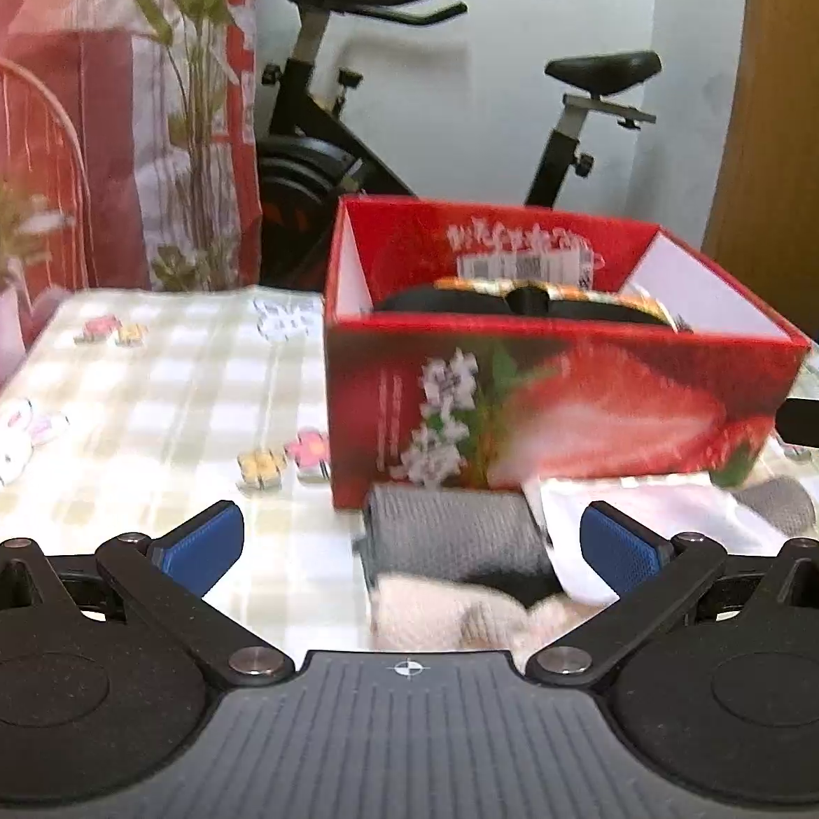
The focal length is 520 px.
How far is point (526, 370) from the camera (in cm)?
26.2
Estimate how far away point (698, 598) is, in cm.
7.4
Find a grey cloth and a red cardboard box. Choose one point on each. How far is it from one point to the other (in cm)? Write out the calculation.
Grey cloth: pixel (452, 536), depth: about 26.1 cm
Red cardboard box: pixel (432, 400), depth: about 26.9 cm
Gap across the image: about 7.1 cm
Depth gap = 26.9 - 26.1 = 0.8 cm
Distance = sqrt(gap across the image^2 + depth gap^2) = sqrt(7.1^2 + 0.8^2) = 7.1 cm
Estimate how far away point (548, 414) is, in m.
0.28
